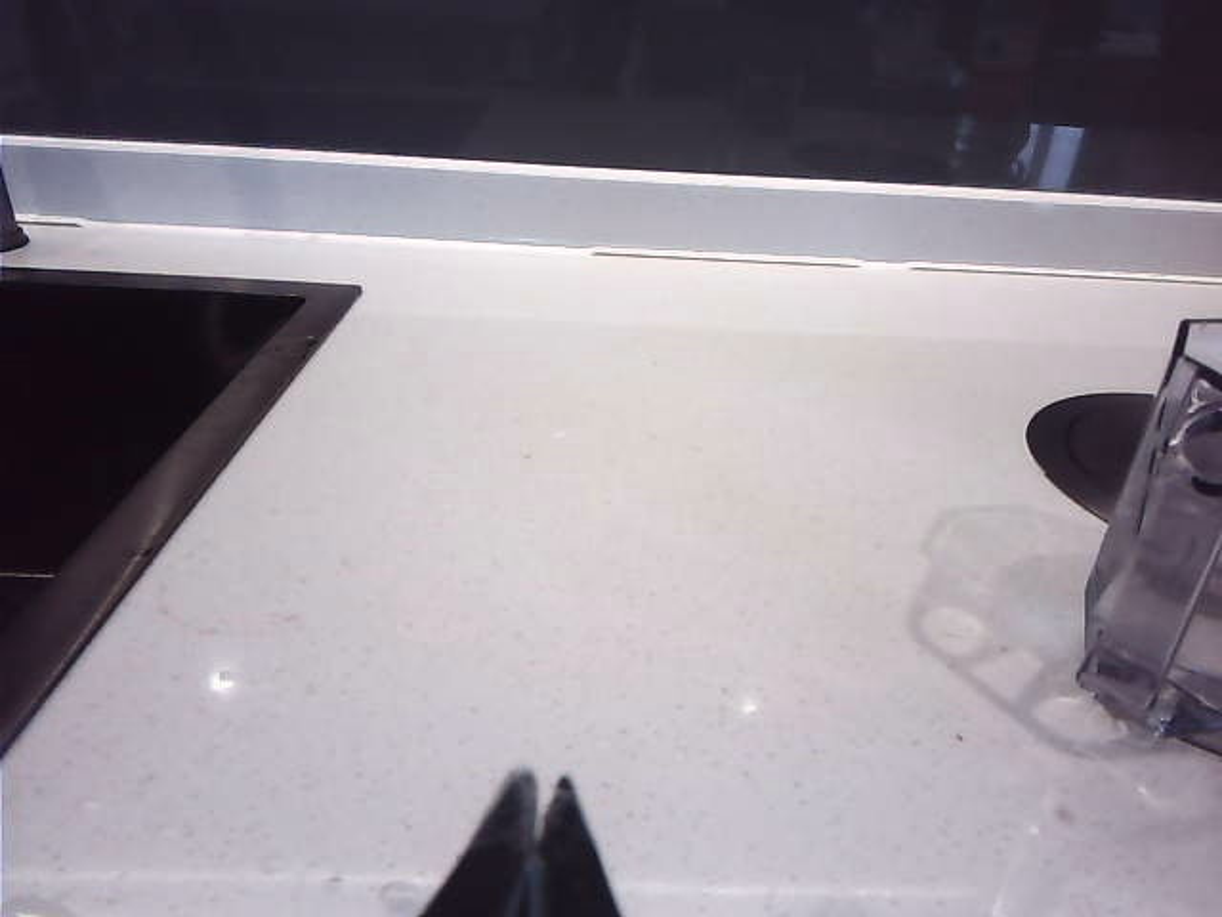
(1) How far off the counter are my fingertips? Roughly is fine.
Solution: 10 centimeters.
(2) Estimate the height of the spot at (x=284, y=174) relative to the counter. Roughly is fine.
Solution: 4 centimeters.
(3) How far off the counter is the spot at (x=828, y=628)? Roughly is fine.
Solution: 0 centimeters.
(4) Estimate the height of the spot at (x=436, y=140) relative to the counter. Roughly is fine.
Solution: 7 centimeters.
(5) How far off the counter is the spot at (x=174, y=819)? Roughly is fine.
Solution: 0 centimeters.
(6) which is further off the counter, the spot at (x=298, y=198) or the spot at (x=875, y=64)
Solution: The spot at (x=875, y=64).
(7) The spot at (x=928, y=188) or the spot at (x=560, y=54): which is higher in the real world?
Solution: The spot at (x=560, y=54).
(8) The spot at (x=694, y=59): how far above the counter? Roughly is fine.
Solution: 13 centimeters.
